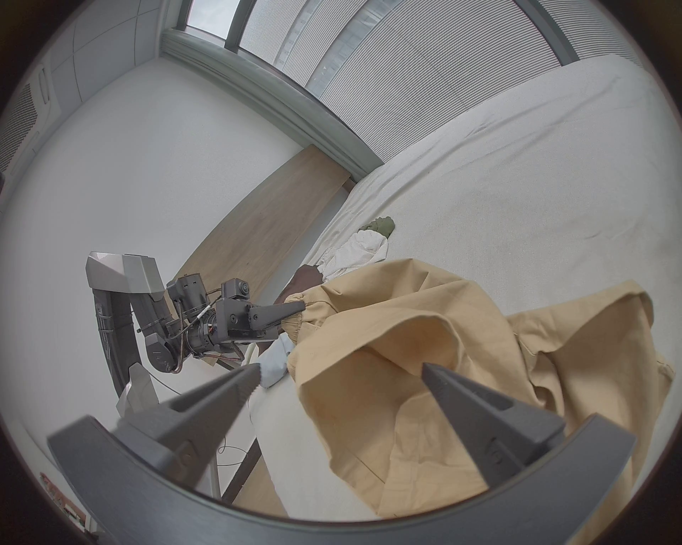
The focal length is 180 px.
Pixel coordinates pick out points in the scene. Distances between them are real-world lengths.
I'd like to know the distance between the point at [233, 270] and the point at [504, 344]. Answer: 982 millimeters
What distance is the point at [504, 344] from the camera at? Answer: 109 millimeters
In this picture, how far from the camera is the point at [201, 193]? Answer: 839 millimeters
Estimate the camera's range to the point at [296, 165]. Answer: 1109 millimeters
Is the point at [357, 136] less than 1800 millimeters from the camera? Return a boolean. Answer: true
